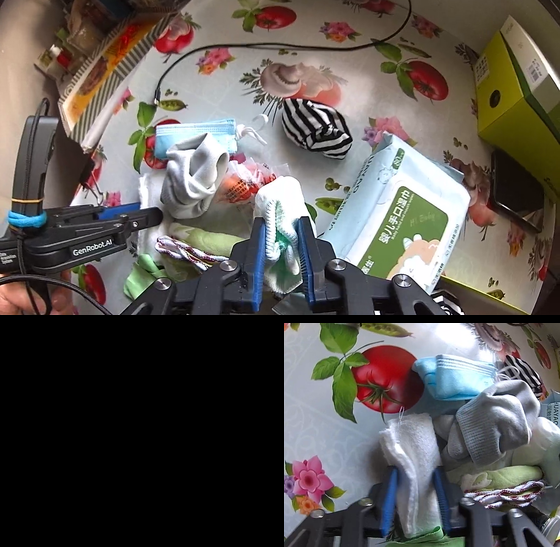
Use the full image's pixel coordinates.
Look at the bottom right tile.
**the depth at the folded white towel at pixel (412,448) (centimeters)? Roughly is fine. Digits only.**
12

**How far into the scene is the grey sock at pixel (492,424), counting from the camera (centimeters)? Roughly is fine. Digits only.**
11

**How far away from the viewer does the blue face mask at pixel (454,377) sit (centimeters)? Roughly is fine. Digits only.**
11

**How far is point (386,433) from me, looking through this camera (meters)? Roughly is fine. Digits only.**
0.11

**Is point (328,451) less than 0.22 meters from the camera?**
Yes.

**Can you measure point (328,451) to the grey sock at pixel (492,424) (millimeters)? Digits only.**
127

